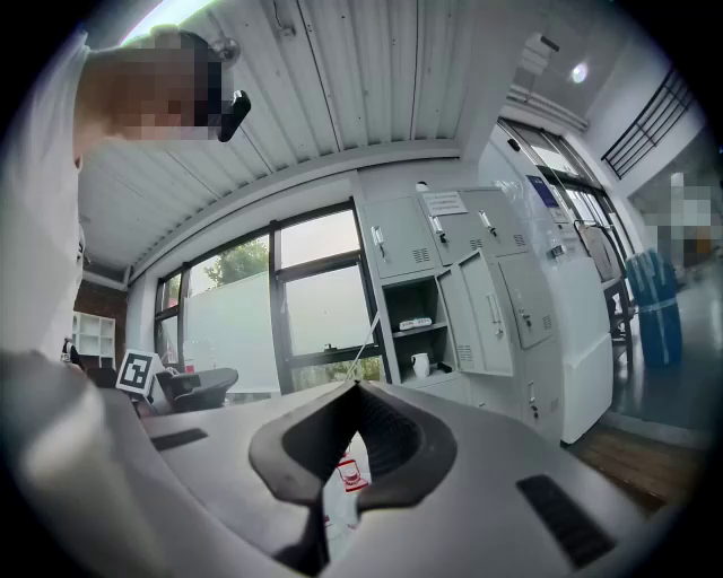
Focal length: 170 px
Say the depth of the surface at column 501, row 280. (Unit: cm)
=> 66.0
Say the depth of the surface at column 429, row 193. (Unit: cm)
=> 79.9
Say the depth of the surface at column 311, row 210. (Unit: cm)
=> 175.5
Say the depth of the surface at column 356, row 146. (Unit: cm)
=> 139.5
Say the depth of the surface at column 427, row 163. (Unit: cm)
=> 144.9
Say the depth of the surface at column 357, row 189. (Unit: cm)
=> 142.0
